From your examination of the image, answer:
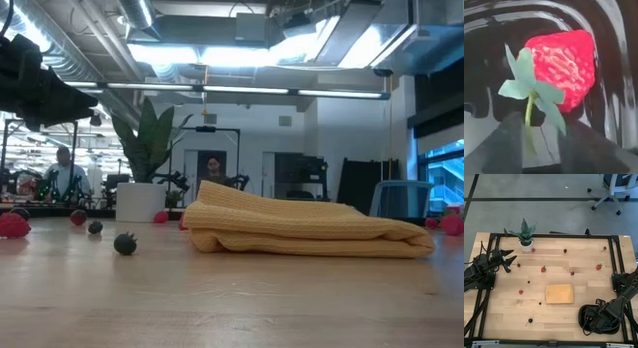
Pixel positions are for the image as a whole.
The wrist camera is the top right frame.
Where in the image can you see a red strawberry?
[562,65]

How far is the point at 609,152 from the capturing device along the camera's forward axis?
6.8 centimetres

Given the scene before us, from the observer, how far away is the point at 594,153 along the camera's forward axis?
73 millimetres

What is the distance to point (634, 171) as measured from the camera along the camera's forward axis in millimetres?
59

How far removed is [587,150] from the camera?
0.252 ft
